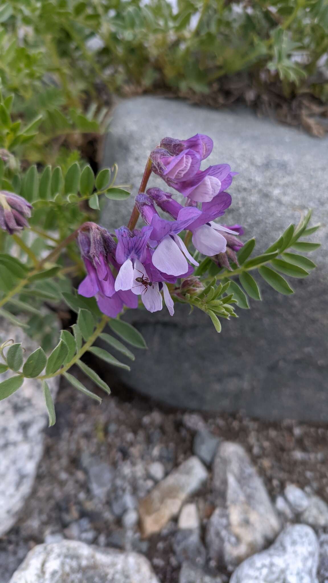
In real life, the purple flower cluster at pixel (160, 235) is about 6.6 cm long.
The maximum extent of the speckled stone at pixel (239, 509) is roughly 5.7 cm.
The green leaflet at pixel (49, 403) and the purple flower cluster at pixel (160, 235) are 7.4 cm apart.
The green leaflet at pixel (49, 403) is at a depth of 23.9 cm.
